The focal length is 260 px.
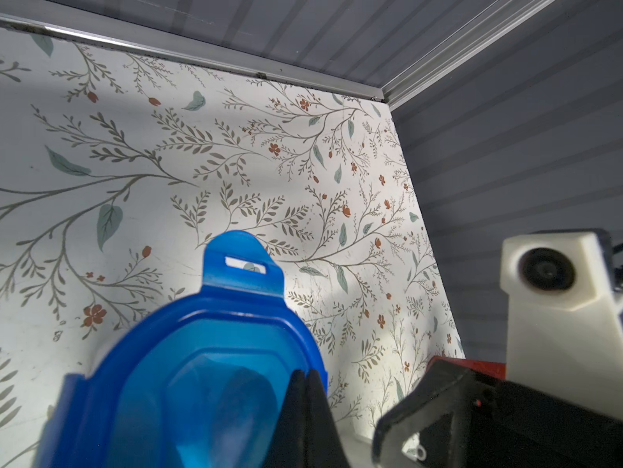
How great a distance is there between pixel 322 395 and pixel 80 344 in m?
0.176

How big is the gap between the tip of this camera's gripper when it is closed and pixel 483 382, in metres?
0.105

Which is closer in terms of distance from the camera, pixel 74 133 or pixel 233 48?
pixel 74 133

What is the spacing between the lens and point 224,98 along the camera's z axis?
0.889 ft

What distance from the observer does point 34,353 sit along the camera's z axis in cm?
14.9

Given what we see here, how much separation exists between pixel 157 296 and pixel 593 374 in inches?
9.81

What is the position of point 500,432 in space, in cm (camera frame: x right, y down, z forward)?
(8.8, 8.7, 12.6)

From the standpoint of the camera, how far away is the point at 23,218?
15.7 centimetres

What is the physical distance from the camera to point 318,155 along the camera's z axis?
0.352m

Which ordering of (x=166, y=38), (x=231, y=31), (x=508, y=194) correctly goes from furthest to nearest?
(x=508, y=194), (x=231, y=31), (x=166, y=38)

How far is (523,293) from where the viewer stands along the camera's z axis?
0.415 feet

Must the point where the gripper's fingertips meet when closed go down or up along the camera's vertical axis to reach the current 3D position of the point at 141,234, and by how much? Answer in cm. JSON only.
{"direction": "up", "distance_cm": 5.0}

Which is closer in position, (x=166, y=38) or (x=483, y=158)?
(x=166, y=38)

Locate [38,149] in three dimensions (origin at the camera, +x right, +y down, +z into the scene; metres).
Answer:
(-0.183, -0.053, 0.167)

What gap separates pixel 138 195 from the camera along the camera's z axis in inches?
7.92

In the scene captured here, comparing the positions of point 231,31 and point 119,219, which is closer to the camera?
point 119,219

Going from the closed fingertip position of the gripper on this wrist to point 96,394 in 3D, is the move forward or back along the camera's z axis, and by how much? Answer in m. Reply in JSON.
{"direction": "back", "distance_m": 0.037}

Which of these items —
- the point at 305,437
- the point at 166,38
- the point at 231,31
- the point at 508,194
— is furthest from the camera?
the point at 508,194

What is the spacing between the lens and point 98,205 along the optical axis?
18.3 centimetres

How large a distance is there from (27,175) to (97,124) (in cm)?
5.7

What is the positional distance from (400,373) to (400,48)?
0.469 metres

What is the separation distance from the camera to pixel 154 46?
0.240 m

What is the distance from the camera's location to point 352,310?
335 millimetres

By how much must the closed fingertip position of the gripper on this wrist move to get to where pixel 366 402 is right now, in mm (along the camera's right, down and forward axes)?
(69, 139, 223)

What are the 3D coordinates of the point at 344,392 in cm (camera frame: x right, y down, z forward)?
(3.7, 16.9, 30.0)

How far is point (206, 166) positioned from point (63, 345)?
0.532 feet

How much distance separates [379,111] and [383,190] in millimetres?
148
